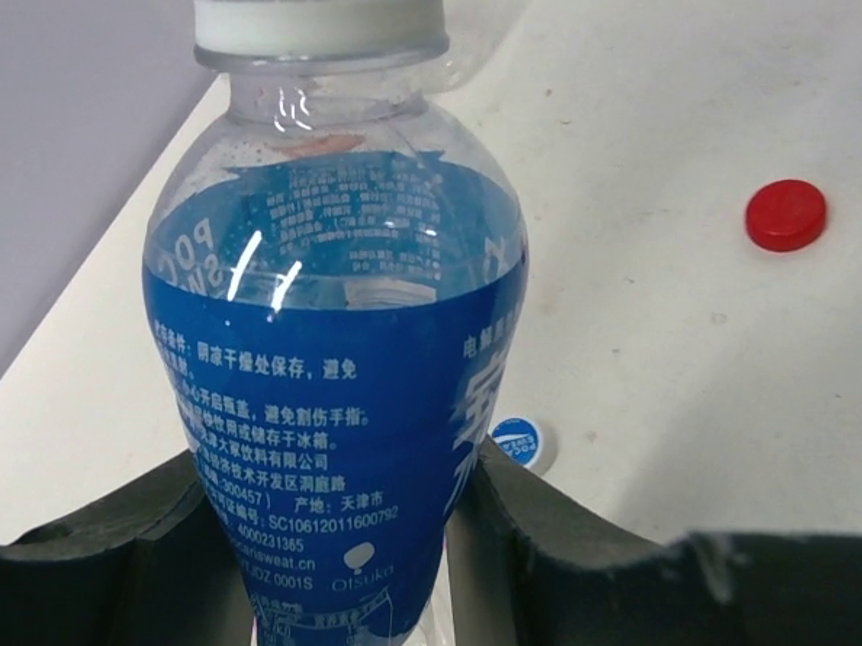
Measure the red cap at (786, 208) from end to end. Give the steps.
Real size ≈ 3.3 cm
Edges: (786, 180), (786, 251)
Apparent size = 251 − 180 = 71 px
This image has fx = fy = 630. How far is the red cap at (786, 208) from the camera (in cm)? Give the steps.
Distance = focal length × real size ÷ apparent size = 630 × 3.3 ÷ 71 = 29.3 cm
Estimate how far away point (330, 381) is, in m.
0.07
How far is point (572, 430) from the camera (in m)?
0.30
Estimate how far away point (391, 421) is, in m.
0.08
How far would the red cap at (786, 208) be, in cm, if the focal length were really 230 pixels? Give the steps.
Distance = focal length × real size ÷ apparent size = 230 × 3.3 ÷ 71 = 10.7 cm
